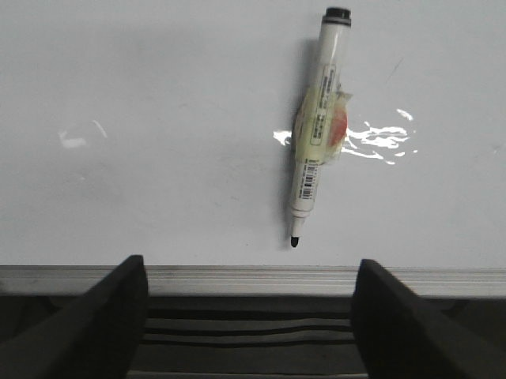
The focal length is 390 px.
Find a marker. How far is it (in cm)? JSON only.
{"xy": [322, 121], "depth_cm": 21.4}
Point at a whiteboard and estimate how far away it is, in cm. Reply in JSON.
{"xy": [148, 110], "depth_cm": 23.3}
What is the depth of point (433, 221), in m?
0.250
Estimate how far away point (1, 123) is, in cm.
23.3
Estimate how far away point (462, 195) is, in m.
0.247
